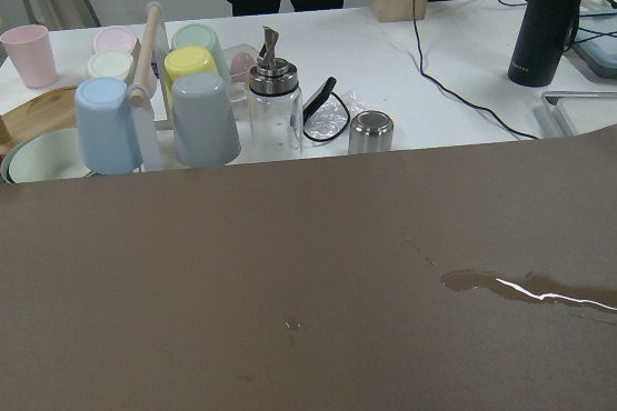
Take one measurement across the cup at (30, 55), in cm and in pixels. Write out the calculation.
Physical size ≈ 6.6 cm
Opposite edges: (14, 64), (50, 46)
Size in the image = √((50 - 14)² + (64 - 46)²) = 40 px
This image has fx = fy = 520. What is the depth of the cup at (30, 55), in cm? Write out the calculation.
Distance = focal length × physical size / size in the image = 520 × 6.6 / 40 = 85.8 cm
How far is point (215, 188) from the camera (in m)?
0.502
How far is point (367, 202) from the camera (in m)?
0.479
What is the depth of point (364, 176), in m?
0.506
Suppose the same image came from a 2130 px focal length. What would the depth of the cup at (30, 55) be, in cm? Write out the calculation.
Distance = focal length × physical size / size in the image = 2130 × 6.6 / 40 = 351.4 cm
